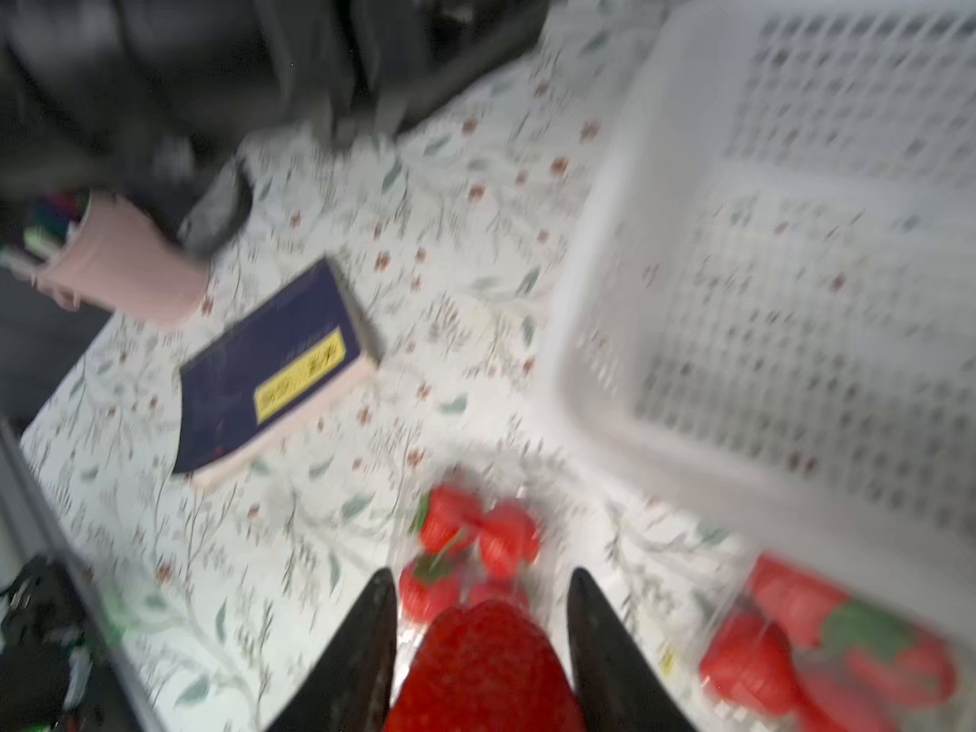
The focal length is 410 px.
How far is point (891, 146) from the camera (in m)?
0.23
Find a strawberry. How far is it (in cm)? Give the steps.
Position in the image: (510, 542)
Endpoints: (479, 546), (538, 534)
Size in the image = sqrt((538 - 479)**2 + (546 - 534)**2) = 60 px
True size ~ 3.6 cm
Depth = focal length * true size / size in the image = 410 * 3.6 / 60 = 24.6 cm
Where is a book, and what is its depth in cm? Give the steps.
Position in the image: (291, 359)
Endpoints: (179, 445), (354, 311)
Size in the image = sqrt((354 - 179)**2 + (445 - 311)**2) = 220 px
True size ~ 18.8 cm
Depth = focal length * true size / size in the image = 410 * 18.8 / 220 = 35.0 cm
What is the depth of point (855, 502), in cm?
22.8
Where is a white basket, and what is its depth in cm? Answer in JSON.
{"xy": [815, 359], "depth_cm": 25.4}
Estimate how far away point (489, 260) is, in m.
0.35
